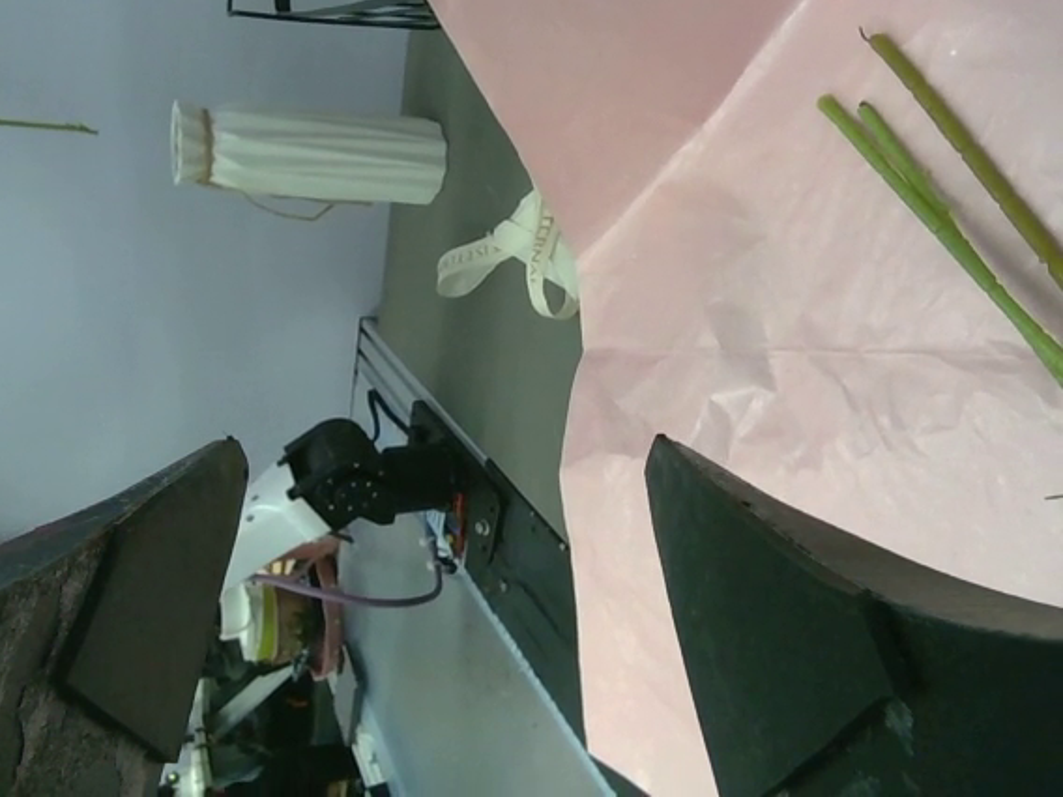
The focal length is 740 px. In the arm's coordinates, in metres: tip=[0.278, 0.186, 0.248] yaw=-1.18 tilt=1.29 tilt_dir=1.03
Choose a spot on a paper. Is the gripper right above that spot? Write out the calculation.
Paper: pixel (777, 320)
Spot straight below the gripper: (1048, 419)
Offset right in the picture ≈ -0.114 m
Offset up in the picture ≈ 0.039 m
Picture right, in the arm's axes = (cos(yaw), sin(yaw)) = (cos(-1.18), sin(-1.18)) = (0.381, -0.925)
Picture up, in the arm's axes = (-sin(yaw), cos(yaw)) = (0.925, 0.381)
Move = offset right × picture right + offset up × picture up = -0.114 × (0.381, -0.925) + 0.039 × (0.925, 0.381) = (-0.007, 0.120) m
Goal = tip + move = (0.278, 0.186) + (-0.007, 0.120) = (0.271, 0.306) m
Distance to move = √((-0.007)² + 0.120²) = 0.120 m
Lined up (within 0.02 m)? 0.120 ≥ 0.02, so no
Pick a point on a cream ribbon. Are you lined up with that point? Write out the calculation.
Cream ribbon: pixel (545, 262)
Spot straight below the gripper: (1048, 419)
Offset right in the picture ≈ -0.283 m
Offset up in the picture ≈ 0.085 m
Picture right, in the arm's axes = (cos(yaw), sin(yaw)) = (cos(-1.18), sin(-1.18)) = (0.381, -0.925)
Picture up, in the arm's axes = (-sin(yaw), cos(yaw)) = (0.925, 0.381)
Move = offset right × picture right + offset up × picture up = -0.283 × (0.381, -0.925) + 0.085 × (0.925, 0.381) = (-0.029, 0.294) m
Goal = tip + move = (0.278, 0.186) + (-0.029, 0.294) = (0.249, 0.480) m
Distance to move = √((-0.029)² + 0.294²) = 0.295 m
Lined up (within 0.02 m)? 0.295 ≥ 0.02, so no
